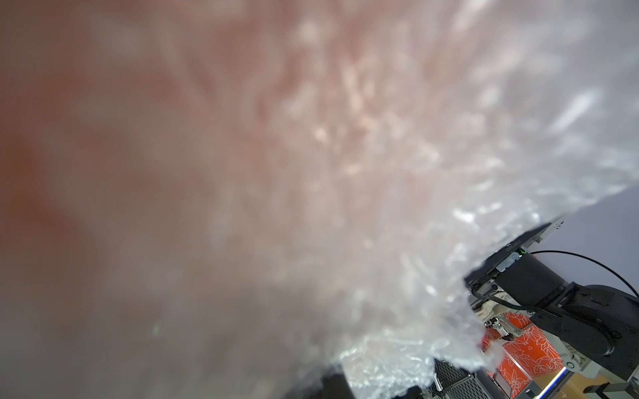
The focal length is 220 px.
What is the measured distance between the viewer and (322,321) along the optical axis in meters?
0.101

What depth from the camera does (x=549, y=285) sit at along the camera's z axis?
1.043 feet

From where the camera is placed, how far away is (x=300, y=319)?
9.7 cm

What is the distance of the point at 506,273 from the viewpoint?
0.333m

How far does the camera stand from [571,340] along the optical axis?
10.72 inches

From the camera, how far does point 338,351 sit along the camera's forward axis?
9.5 centimetres
